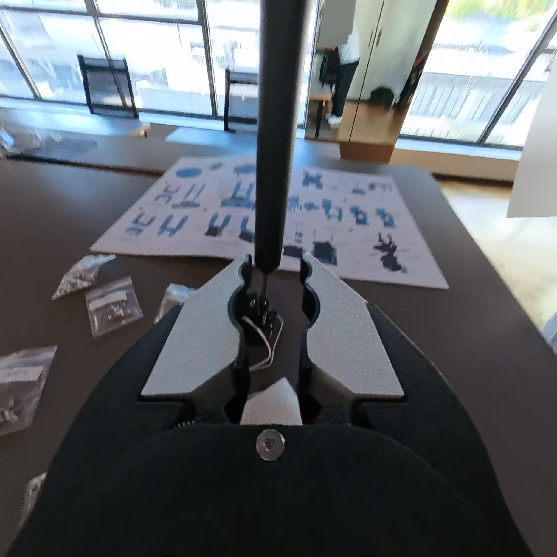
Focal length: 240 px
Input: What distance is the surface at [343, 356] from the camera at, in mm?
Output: Estimated at 73 mm.
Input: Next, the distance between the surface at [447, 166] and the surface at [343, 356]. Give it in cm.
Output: I get 372.7 cm.
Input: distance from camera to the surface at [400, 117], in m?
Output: Its depth is about 2.346 m.
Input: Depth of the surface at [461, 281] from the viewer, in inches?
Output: The camera is 11.0 in from the surface at [461, 281].
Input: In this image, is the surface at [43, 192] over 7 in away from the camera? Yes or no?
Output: Yes.
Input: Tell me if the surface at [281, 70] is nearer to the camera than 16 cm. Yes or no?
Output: Yes.
